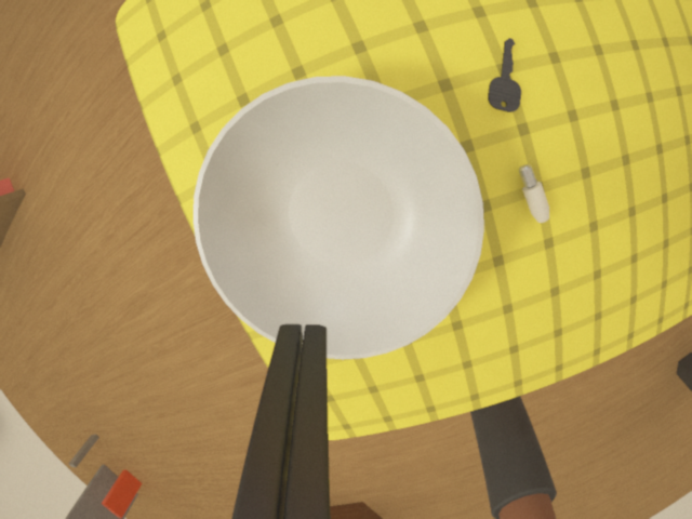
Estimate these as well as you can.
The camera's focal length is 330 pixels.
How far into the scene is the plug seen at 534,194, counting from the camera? ~7.1 in
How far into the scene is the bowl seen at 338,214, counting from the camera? ~8.2 in
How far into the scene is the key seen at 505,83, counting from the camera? ~6.6 in
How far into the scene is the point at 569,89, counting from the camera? ~6.4 in
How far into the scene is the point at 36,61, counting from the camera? ~32.3 in
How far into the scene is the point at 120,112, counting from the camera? ~35.3 in
